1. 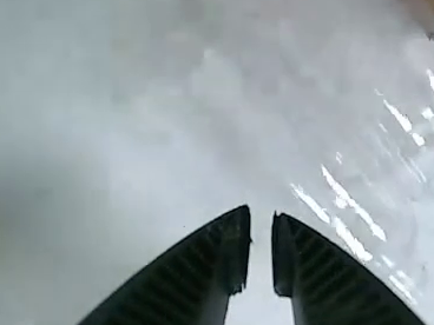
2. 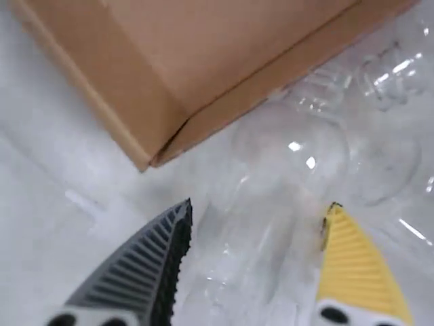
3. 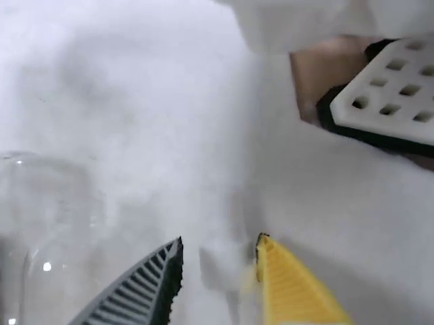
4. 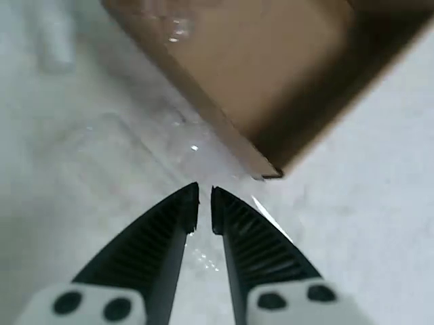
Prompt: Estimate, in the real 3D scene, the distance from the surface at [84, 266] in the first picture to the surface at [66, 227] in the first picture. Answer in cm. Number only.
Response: 1.6

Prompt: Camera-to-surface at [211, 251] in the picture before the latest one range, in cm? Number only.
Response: 15.1

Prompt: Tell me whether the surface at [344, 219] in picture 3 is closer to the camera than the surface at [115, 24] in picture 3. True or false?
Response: true

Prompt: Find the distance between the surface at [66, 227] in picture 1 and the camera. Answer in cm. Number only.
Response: 20.4

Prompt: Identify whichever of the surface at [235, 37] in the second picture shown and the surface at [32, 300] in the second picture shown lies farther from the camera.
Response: surface at [32, 300] in the second picture shown

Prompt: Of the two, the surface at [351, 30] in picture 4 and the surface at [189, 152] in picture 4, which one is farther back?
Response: surface at [351, 30] in picture 4

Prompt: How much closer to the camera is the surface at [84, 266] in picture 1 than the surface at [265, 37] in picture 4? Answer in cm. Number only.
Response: 3.2

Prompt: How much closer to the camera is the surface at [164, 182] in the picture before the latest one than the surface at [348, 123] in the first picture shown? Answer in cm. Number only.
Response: 3.9

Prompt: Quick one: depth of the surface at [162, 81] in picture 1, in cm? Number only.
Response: 19.4

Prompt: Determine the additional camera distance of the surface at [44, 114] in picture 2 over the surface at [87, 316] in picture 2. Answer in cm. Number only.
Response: 6.1

